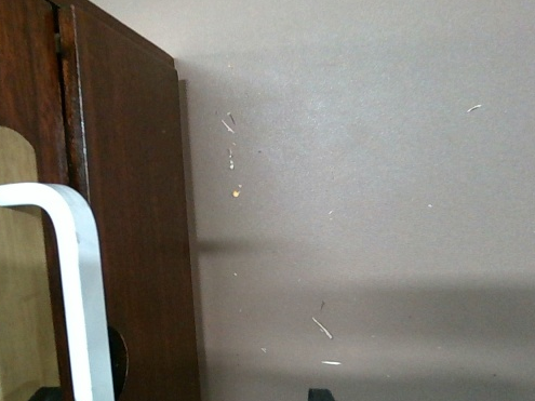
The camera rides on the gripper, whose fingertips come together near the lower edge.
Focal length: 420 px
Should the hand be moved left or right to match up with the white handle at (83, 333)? Left.
